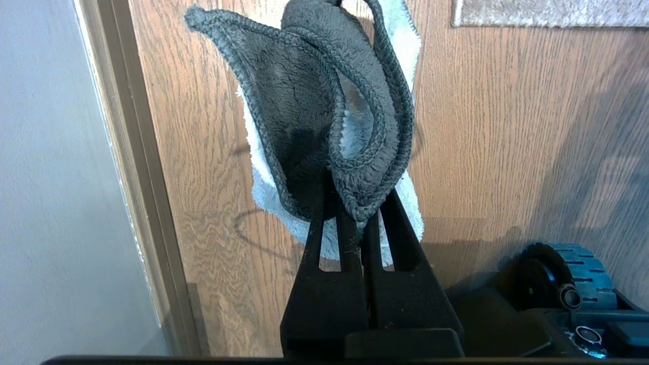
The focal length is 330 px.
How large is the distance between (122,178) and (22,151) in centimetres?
13.6

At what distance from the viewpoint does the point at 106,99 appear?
38.0 cm

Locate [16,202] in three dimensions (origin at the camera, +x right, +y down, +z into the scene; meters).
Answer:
(-0.265, 0.012, 0.281)

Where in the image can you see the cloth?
[325, 102]

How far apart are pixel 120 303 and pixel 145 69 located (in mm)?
311

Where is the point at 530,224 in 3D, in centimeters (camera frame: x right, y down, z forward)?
(32.4, 5.7, 52.2)

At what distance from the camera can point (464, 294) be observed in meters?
0.580

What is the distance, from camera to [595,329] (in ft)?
1.165

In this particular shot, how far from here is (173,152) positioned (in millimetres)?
482

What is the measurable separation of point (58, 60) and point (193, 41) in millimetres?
150

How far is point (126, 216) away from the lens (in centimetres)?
43.6

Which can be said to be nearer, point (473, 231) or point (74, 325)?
point (74, 325)

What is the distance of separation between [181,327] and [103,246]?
0.249 meters

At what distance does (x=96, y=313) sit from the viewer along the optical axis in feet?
1.271

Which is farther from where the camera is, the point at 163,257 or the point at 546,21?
the point at 163,257

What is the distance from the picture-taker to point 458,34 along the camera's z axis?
0.412 m

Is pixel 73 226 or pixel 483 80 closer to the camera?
pixel 73 226

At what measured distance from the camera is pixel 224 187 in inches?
19.90
